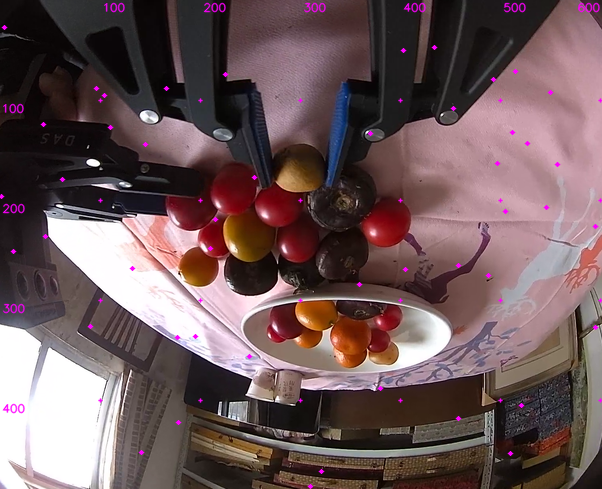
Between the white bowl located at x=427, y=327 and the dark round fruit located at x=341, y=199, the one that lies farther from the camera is the white bowl.
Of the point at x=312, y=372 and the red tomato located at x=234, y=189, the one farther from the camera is the point at x=312, y=372.
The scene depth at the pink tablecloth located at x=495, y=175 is 0.121 m.
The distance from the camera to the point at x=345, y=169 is 0.128 m.
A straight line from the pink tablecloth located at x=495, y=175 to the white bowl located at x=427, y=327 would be 0.206 m long.
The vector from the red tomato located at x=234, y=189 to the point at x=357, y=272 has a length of 0.135 m.
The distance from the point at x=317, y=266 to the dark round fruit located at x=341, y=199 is 0.057 m.
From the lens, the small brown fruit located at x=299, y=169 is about 0.110 m away.
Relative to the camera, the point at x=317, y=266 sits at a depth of 0.175 m.
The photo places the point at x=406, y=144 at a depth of 0.123 m.
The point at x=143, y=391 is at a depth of 1.080 m.
